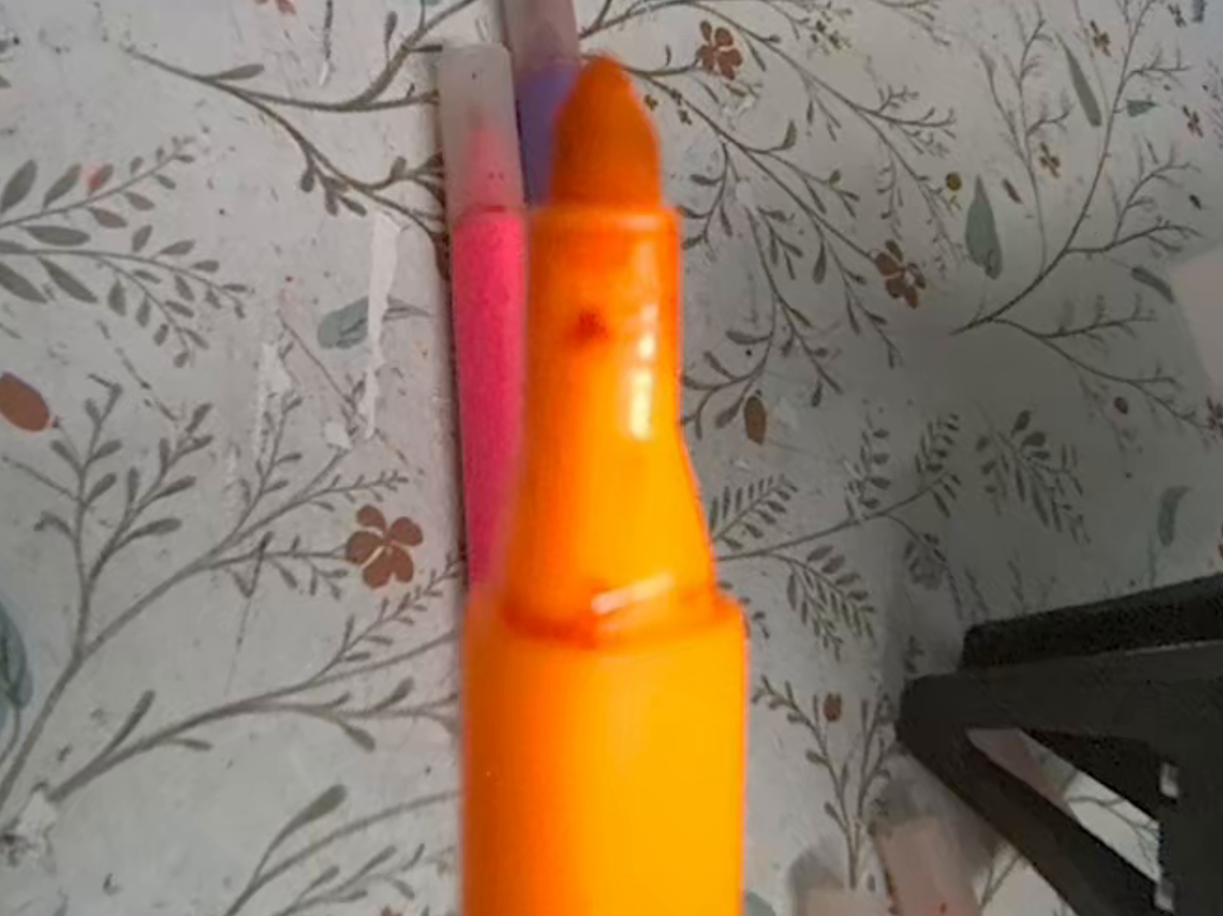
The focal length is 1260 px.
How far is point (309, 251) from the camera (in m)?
0.23
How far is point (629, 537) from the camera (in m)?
0.06
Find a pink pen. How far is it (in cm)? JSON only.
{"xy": [484, 196], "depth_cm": 24.0}
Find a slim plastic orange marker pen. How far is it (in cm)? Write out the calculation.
Position in the image: (606, 636)
Edge pixels: (464, 749), (742, 751)
Apparent span = √((742 - 464)² + (751 - 749)²) = 278 px
True span ≈ 1.4 cm
Distance = focal length · true span / apparent span = 1260 · 1.4 / 278 = 6.3 cm
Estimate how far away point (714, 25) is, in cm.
32.4
